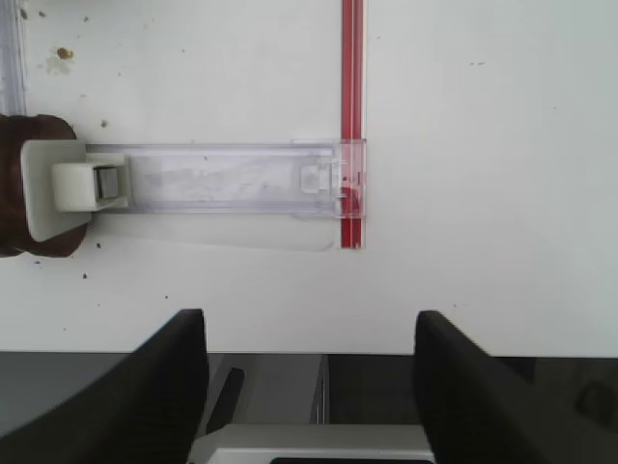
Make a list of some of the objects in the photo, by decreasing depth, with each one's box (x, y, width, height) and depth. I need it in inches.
clear plastic shelf divider: [87, 140, 278, 78]; 9.2 in
brown object: [57, 47, 16, 13]; 8.9 in
red strip: [341, 0, 22, 248]; 8.9 in
white plastic device: [21, 140, 107, 102]; 7.6 in
brown object: [0, 115, 87, 142]; 7.5 in

